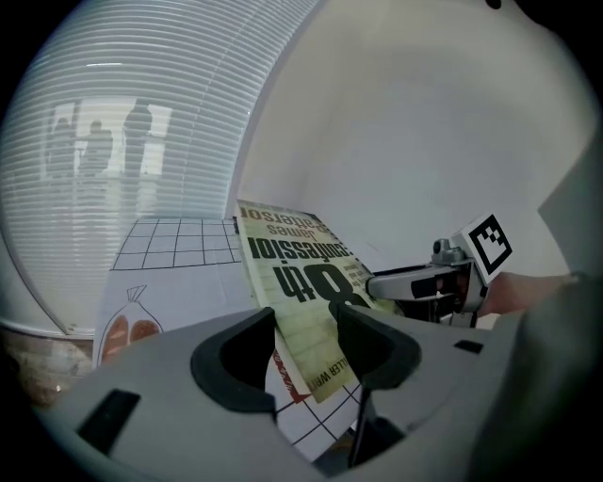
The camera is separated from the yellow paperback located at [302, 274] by 130 mm.
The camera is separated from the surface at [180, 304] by 182 mm.
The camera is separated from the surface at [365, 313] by 71 mm.
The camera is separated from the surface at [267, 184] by 494 mm.
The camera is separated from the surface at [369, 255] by 400 mm.
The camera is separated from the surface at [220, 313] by 206 mm.
